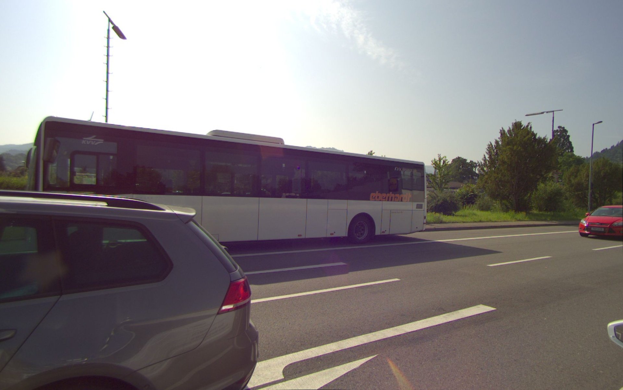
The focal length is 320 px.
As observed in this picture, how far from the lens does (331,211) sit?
33.4 feet

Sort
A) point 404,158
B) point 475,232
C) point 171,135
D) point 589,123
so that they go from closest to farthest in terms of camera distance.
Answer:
1. point 171,135
2. point 404,158
3. point 475,232
4. point 589,123

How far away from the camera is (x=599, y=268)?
734 centimetres

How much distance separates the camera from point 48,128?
21.4ft

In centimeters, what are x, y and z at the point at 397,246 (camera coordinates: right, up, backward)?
(262, -147, -997)

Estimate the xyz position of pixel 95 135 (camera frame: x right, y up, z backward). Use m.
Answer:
(-4.75, 1.28, -6.94)

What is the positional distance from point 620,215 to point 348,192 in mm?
13393

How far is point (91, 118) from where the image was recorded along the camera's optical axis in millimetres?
6941

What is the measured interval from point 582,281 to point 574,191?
3937cm

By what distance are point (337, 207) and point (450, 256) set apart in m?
3.57

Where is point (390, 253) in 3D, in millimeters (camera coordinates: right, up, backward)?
(2072, -1460, -8647)

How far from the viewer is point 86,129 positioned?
684 centimetres

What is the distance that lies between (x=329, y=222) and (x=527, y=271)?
5.31m

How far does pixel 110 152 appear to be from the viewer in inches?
287

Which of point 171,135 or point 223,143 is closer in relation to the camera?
point 171,135

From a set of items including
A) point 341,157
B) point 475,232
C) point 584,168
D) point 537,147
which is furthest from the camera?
point 584,168

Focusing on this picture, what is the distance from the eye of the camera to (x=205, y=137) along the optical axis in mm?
8208

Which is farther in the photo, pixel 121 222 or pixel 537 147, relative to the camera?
pixel 537 147

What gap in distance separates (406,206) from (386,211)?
1.04 meters

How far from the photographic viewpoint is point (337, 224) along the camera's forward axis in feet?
33.9

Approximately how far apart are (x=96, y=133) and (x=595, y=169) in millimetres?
43303

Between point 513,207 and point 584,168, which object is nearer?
point 513,207

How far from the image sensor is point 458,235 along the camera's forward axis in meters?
13.1
